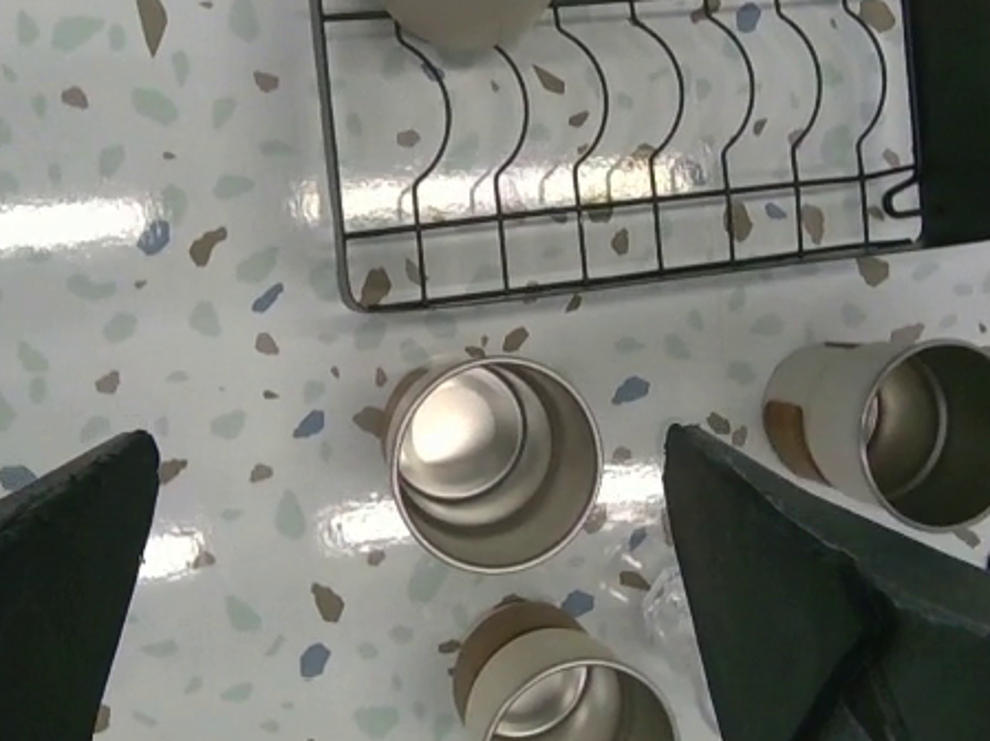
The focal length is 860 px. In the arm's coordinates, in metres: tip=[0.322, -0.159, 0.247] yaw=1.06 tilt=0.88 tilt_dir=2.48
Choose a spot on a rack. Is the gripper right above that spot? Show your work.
Rack: at (757, 78)
Spot straight below the gripper: (340, 367)
Error right in the image: about 0.198 m
Error up in the image: about 0.137 m
Image right, in the arm's axes = (cos(yaw), sin(yaw)) = (cos(1.06), sin(1.06)) = (0.489, 0.872)
Image up, in the arm's axes = (-sin(yaw), cos(yaw)) = (-0.872, 0.489)
Move = error right * image right + error up * image up = 0.198 * (0.489, 0.872) + 0.137 * (-0.872, 0.489) = (-0.023, 0.240) m
Goal = tip + move = (0.322, -0.159) + (-0.023, 0.240) = (0.299, 0.081) m
Length of the move = sqrt((-0.023)^2 + 0.240^2) = 0.241 m
Lined up (within 0.02 m)? 0.241 >= 0.02, so no
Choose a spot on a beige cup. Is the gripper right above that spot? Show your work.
Beige cup: at (574, 739)
Spot straight below the gripper: (340, 367)
Error right in the image: about 0.101 m
Error up in the image: about -0.164 m
Image right, in the arm's axes = (cos(yaw), sin(yaw)) = (cos(1.06), sin(1.06)) = (0.489, 0.872)
Image up, in the arm's axes = (-sin(yaw), cos(yaw)) = (-0.872, 0.489)
Move = error right * image right + error up * image up = 0.101 * (0.489, 0.872) + (-0.164) * (-0.872, 0.489) = (0.192, 0.008) m
Goal = tip + move = (0.322, -0.159) + (0.192, 0.008) = (0.514, -0.151) m
Length of the move = sqrt(0.192^2 + 0.008^2) = 0.192 m
Lined up (within 0.02 m)? 0.192 >= 0.02, so no
